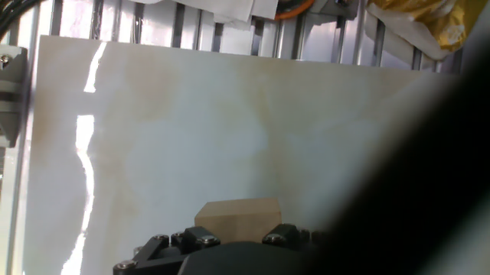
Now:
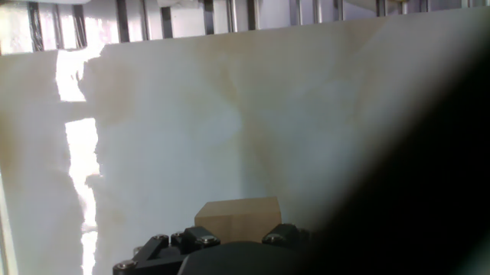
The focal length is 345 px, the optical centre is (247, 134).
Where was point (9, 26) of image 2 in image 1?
[71, 11]
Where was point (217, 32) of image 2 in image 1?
[261, 55]
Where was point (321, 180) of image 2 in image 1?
[332, 213]
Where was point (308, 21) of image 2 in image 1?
[348, 61]
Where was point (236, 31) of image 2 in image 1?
[280, 58]
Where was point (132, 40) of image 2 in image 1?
[182, 47]
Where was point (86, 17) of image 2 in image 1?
[145, 17]
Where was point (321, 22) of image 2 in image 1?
[359, 64]
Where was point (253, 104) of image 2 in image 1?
[281, 127]
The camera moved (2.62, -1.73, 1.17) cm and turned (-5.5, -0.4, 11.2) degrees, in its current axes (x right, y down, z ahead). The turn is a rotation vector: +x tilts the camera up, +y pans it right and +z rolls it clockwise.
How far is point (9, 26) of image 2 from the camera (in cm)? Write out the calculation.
Same point in image 1: (71, 11)
Lens distortion: small
With the camera's turn undone = (71, 11) rotated by (5.5, 0.4, -11.2) degrees = (44, 11)
Parallax in x = 44 - 9 = 35 px
Pixels from centre = 44 - 247 = -203 px
Depth = (focal length × move right - pixels from centre × move ahead) / parallax = (345 × 2.62 - (-203) × 1.17) / 35 = (903.9 - (-237.51)) / 35 = 1141.41 / 35 = 32.6 cm
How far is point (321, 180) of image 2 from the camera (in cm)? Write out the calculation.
Same point in image 1: (332, 213)
Lens distortion: small
With the camera's turn undone = (332, 213) rotated by (5.5, 0.4, -11.2) degrees = (344, 161)
Parallax in x = 344 - 321 = 23 px
Pixels from centre = 344 - 247 = 97 px
Depth = (focal length × move right - pixels from centre × move ahead) / parallax = (345 × 2.62 - 97 × 1.17) / 23 = (903.9 - 113.49) / 23 = 790.41 / 23 = 34.4 cm
